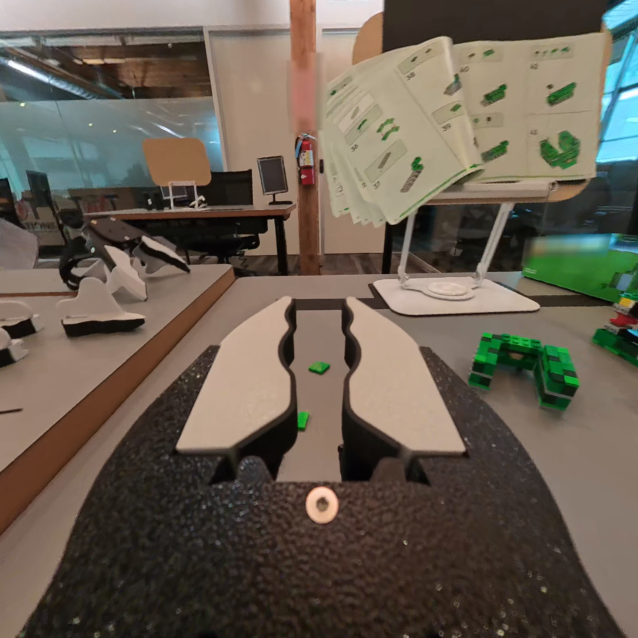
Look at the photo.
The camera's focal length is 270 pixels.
Question: I need the actual distance from the green U-shaped lego assembly @ 521,366 to the small flat green tile @ 319,367, not the on-screen one. (Unit: metres)
Answer: 0.20 meters

Question: So which is further, the surface at 268,155 or the open instruction booklet @ 466,121?
Answer: The surface at 268,155

Question: Please compare the white stand @ 449,297 and the small flat green tile @ 319,367 and say which is nearer to the camera.
Answer: The small flat green tile

